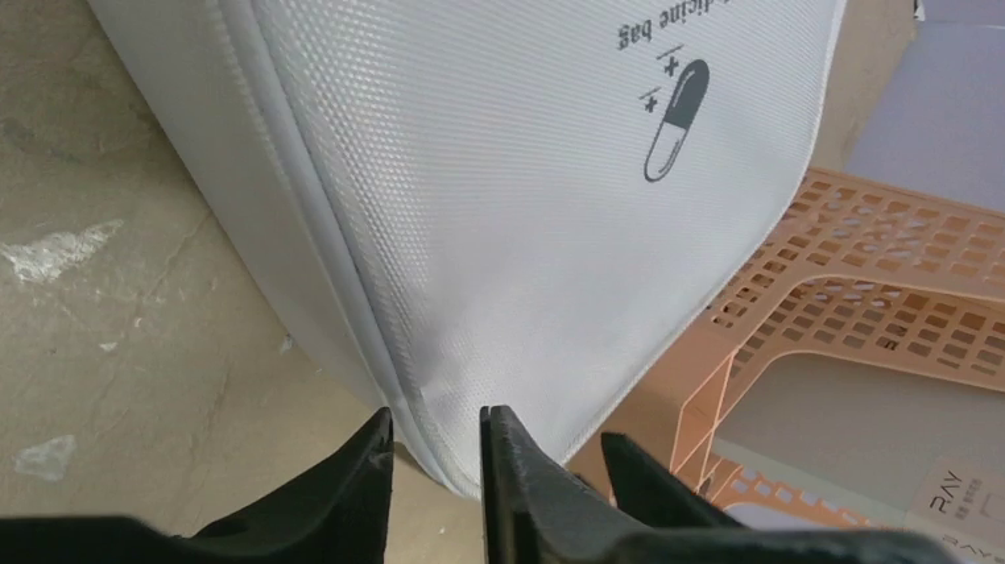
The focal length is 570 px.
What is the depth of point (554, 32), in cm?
13.4
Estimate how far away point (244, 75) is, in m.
0.097
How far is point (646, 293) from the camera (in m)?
0.219
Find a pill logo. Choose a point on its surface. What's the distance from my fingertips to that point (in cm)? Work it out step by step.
Where the fingertips would meet: pixel (448, 417), depth ~ 14.8 cm
Pill logo: pixel (685, 102), depth ~ 18.3 cm
Forward = object depth - fingertip depth = 18.3 - 14.8 = 3.5 cm
Right of the fingertips ~ 7.5 cm
Down from the fingertips ~ -9.6 cm
Straight-line distance = sqrt(forward**2 + right**2 + down**2) = sqrt(3.5**2 + 7.5**2 + (-9.6)**2) = 12.7 cm
